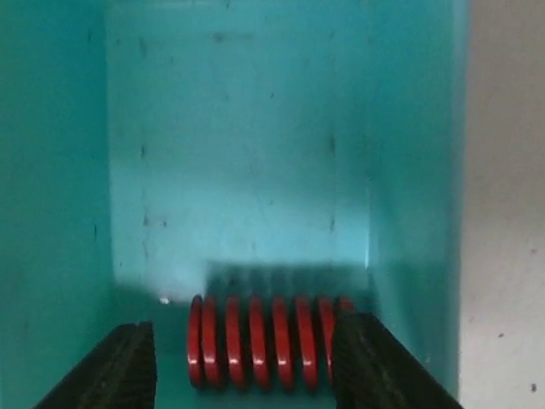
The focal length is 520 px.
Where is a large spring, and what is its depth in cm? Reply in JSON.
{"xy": [260, 343], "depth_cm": 15.6}
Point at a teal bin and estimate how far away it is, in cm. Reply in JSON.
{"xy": [40, 112], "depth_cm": 13.9}
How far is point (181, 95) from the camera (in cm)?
17.8
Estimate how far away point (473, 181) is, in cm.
17.3
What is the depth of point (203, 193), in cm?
18.0
